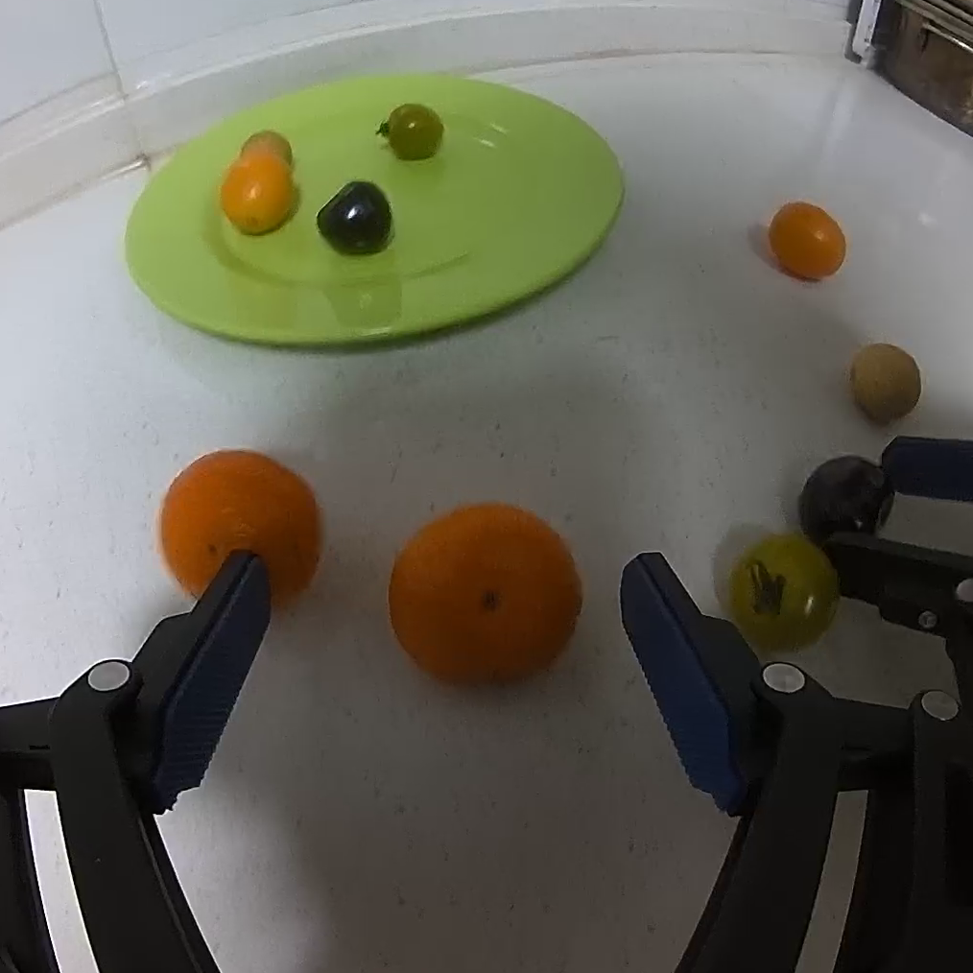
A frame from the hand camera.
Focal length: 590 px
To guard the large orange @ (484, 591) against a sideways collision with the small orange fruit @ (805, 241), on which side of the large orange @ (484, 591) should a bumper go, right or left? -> right
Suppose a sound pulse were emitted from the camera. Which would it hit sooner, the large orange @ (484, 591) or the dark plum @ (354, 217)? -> the large orange
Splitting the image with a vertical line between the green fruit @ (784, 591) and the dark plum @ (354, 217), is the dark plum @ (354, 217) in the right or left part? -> left
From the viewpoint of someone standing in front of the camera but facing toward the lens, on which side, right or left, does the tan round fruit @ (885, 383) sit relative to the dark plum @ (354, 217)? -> left
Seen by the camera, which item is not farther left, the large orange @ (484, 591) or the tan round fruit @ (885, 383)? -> the tan round fruit
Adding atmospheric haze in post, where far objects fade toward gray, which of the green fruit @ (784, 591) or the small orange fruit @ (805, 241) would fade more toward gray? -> the small orange fruit
